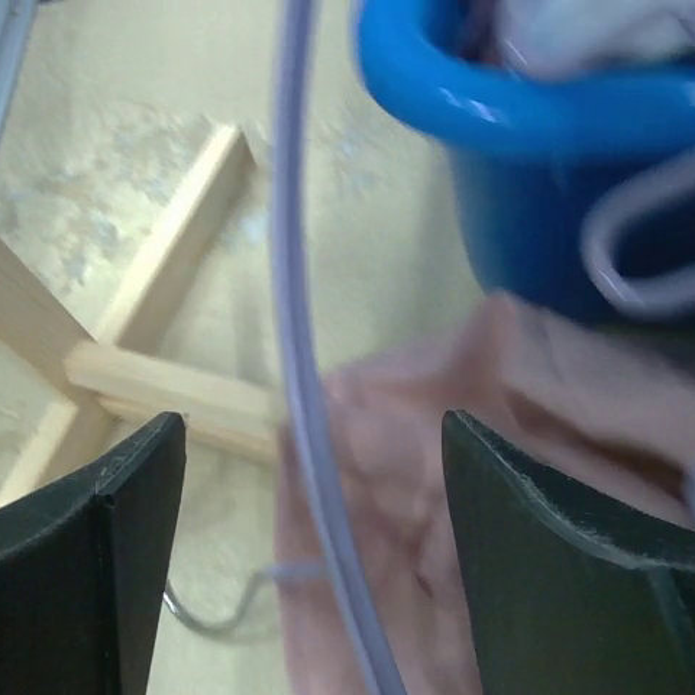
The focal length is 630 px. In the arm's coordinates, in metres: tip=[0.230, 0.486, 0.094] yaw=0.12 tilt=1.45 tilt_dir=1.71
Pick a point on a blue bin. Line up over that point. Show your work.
Blue bin: pixel (548, 144)
Spot straight below the gripper: (339, 490)
Offset right in the image ≈ 0.056 m
Offset up in the image ≈ 0.036 m
Image right, in the arm's axes = (cos(yaw), sin(yaw)) = (cos(0.12), sin(0.12)) = (0.993, 0.120)
Image up, in the arm's axes = (-sin(yaw), cos(yaw)) = (-0.120, 0.993)
Move = offset right · image right + offset up · image up = 0.056 · (0.993, 0.120) + 0.036 · (-0.120, 0.993) = (0.051, 0.042) m
Goal = tip + move = (0.230, 0.486) + (0.051, 0.042) = (0.281, 0.528) m
Distance to move = √(0.051² + 0.042²) = 0.066 m
Lined up before moving (within 0.02 m)? 0.066 ≥ 0.02, so no
